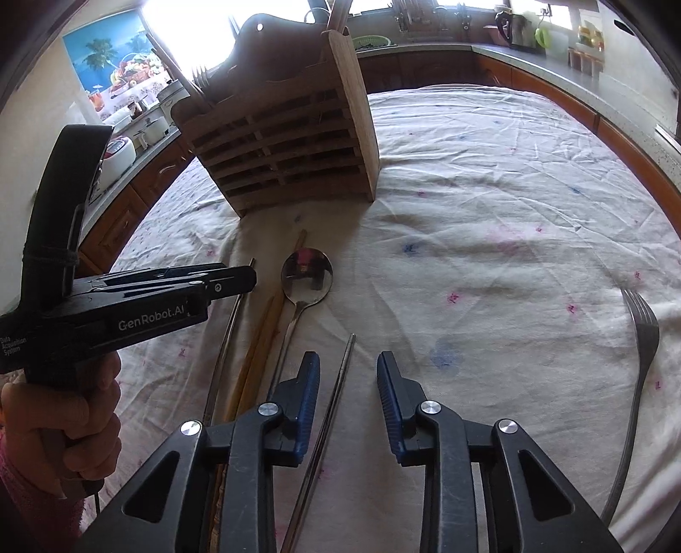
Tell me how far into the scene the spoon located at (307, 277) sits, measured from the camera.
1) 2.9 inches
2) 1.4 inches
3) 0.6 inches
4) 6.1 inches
4
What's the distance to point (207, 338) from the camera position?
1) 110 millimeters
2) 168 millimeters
2
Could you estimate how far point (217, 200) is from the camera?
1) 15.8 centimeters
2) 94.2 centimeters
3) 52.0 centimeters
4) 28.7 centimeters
4
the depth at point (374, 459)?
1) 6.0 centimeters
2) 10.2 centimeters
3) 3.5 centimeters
2
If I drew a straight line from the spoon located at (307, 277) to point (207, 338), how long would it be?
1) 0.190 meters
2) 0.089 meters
2
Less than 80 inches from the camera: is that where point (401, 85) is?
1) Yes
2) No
1
